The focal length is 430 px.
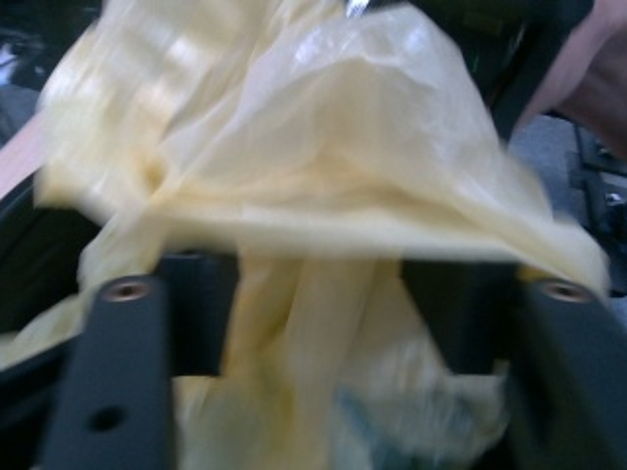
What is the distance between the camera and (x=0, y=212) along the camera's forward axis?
17.2 centimetres

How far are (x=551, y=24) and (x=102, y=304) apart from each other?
126mm

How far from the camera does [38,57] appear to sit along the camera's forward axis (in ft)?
5.149

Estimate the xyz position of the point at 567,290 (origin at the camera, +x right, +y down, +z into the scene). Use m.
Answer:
(0.047, 0.010, 0.080)

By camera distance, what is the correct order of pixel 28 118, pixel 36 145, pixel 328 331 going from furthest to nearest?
pixel 28 118
pixel 36 145
pixel 328 331

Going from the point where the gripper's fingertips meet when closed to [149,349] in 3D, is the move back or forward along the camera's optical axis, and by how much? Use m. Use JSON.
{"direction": "back", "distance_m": 0.045}

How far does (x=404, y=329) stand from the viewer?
11.9 centimetres

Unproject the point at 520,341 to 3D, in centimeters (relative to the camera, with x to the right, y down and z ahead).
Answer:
(3.7, 1.9, 7.7)

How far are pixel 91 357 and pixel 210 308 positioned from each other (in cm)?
2.7

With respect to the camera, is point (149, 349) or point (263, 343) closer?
point (149, 349)

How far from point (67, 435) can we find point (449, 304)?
0.229 ft

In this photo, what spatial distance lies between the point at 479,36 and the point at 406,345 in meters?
0.082

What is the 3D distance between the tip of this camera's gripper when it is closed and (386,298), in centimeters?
3.0

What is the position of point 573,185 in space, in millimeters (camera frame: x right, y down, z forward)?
(906, -175, 1511)

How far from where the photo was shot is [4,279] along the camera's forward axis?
0.176 meters

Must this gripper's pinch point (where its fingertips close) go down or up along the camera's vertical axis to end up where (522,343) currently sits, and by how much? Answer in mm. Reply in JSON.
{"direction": "down", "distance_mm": 24}

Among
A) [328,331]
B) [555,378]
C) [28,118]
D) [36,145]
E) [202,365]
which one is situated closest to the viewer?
[555,378]

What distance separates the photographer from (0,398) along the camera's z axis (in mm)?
65

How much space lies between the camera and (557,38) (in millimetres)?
113

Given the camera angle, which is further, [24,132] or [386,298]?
[24,132]

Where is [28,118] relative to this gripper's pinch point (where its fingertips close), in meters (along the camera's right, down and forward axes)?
(-0.986, -0.398, 1.314)

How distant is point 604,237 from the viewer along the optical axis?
1.349 m

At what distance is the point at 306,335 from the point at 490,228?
0.169 ft

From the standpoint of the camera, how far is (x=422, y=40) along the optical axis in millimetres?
93

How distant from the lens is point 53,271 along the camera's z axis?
200 millimetres

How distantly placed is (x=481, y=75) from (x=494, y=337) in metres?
0.061

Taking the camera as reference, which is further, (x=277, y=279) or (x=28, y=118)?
(x=28, y=118)
